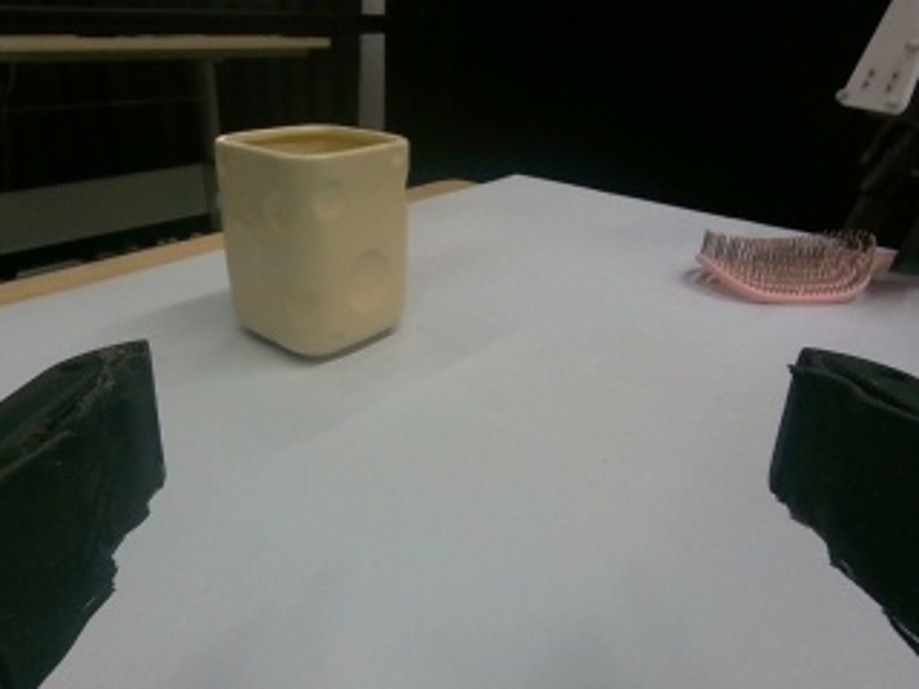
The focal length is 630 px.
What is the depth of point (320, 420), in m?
0.290
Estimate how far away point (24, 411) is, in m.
0.071
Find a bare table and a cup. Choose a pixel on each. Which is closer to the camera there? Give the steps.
Bare table: at (518, 475), depth ≈ 25.9 cm
Cup: at (317, 236), depth ≈ 30.1 cm
Comparison: 25.9 < 30.1
Closer: bare table
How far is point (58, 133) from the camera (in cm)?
172.7
